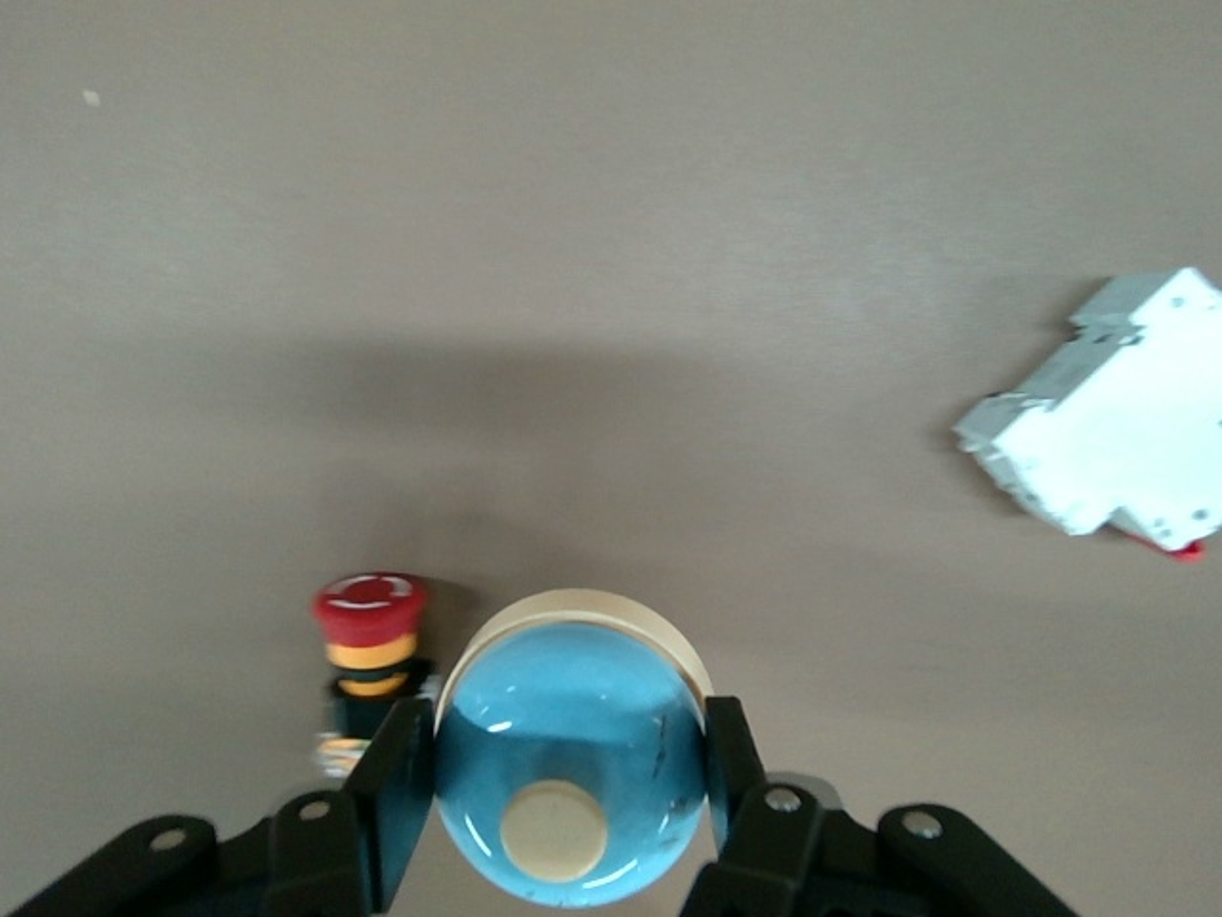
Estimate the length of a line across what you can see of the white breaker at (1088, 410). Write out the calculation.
Actual size ≈ 7.9 cm
Endpoints: (1088, 298), (1088, 533)
Size in the image = 533 − 298 = 235 px
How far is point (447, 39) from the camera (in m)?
0.249
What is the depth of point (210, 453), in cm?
28.2
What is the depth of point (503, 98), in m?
0.251
